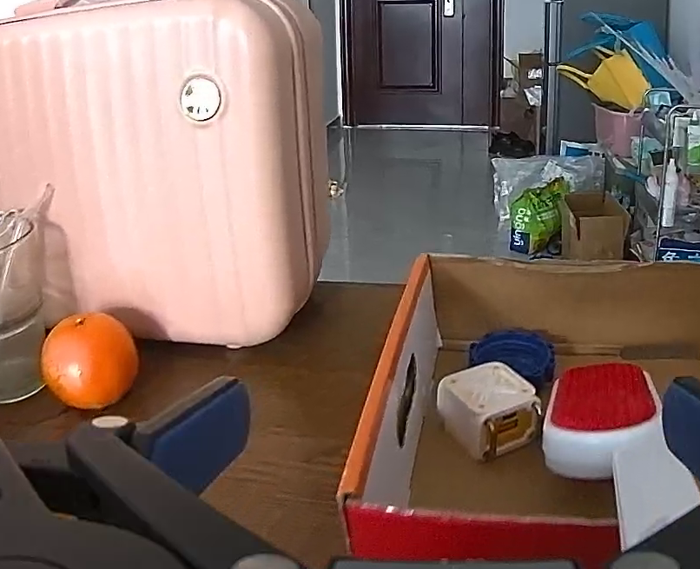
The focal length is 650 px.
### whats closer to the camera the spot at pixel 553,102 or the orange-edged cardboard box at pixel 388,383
orange-edged cardboard box at pixel 388,383

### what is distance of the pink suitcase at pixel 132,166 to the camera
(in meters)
0.39

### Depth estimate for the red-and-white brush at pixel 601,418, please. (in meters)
0.25

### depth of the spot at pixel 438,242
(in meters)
2.68

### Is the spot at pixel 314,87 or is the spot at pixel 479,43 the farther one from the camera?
spot at pixel 479,43

